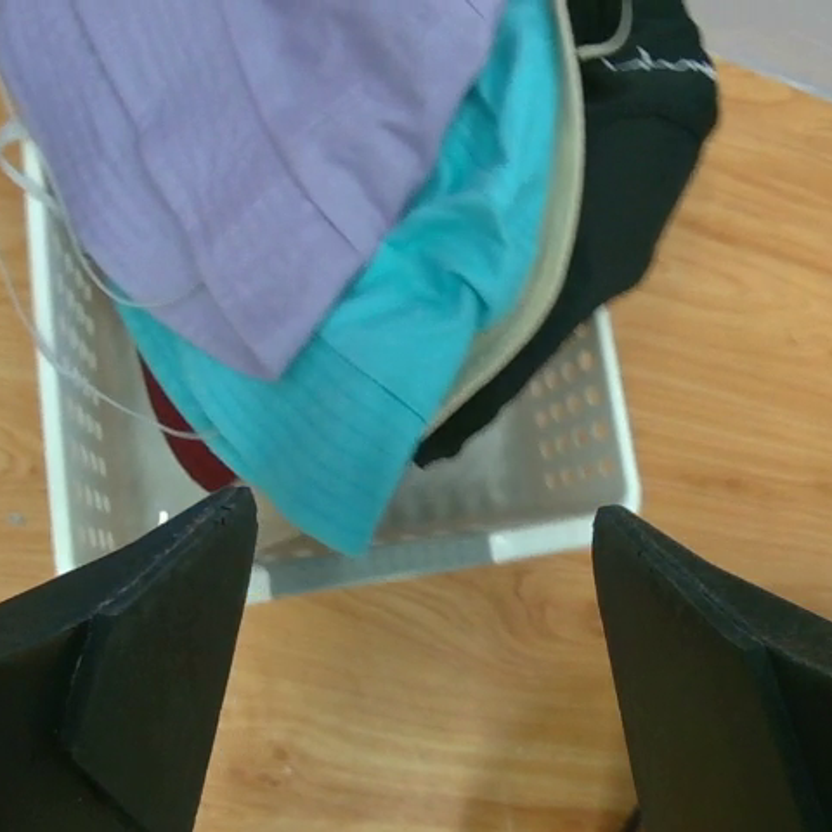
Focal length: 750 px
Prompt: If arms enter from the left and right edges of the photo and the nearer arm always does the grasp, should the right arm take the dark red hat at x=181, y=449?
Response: no

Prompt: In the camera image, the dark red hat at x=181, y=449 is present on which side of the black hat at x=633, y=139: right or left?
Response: left

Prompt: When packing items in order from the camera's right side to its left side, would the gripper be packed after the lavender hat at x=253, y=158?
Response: no

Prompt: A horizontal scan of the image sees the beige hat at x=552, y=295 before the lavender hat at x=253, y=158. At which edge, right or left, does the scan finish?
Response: left

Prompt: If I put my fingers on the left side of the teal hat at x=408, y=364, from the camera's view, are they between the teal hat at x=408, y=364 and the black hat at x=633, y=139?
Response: no

